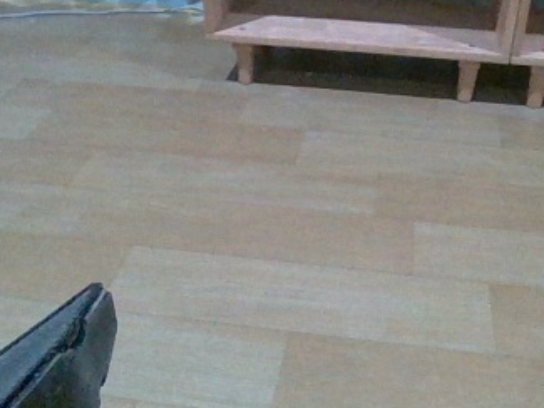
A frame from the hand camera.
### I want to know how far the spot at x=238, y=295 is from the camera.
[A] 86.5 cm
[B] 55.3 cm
[A]

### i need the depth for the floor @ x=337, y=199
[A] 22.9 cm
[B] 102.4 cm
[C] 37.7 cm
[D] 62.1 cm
[B]

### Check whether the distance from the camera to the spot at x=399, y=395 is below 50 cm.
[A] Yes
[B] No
[B]

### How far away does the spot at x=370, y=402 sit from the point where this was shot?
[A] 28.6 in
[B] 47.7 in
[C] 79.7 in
[A]

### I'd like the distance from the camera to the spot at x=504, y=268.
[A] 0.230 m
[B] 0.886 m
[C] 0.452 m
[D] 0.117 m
[B]

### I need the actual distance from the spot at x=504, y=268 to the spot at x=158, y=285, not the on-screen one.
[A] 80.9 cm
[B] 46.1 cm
[B]

